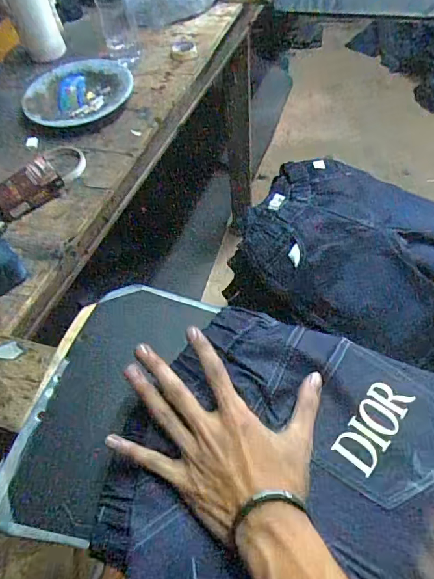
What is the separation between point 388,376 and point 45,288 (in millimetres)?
421

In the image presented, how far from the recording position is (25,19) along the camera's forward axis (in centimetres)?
91.2

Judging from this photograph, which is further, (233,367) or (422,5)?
(422,5)

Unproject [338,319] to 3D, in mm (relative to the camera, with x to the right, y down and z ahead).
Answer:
(250, 62, 894)

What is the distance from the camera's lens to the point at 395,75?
1.986 m

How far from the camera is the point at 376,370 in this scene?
40.5 cm

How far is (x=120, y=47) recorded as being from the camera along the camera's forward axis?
0.852 meters

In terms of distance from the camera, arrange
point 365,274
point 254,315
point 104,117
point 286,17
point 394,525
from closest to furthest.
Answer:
point 394,525, point 254,315, point 104,117, point 365,274, point 286,17

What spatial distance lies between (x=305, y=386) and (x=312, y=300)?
1.673 feet

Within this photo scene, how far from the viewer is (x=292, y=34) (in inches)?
45.79

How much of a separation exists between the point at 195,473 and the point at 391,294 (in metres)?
0.649

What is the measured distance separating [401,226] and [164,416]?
2.189ft

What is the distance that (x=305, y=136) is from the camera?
6.312ft

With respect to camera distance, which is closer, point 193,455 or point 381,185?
point 193,455

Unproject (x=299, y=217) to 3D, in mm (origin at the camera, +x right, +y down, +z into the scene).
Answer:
(161, -141, 848)

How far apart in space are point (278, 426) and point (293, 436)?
2.5cm

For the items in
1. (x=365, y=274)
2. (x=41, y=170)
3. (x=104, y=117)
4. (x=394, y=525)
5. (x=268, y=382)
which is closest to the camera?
(x=394, y=525)

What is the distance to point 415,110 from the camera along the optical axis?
2.129 m

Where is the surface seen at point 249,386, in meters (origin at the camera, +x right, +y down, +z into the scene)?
(0.029, 0.089, 0.397)

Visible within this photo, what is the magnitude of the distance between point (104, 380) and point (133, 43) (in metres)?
0.734

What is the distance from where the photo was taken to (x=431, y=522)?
0.319m

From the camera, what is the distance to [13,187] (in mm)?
638

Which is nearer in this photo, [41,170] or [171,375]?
[171,375]
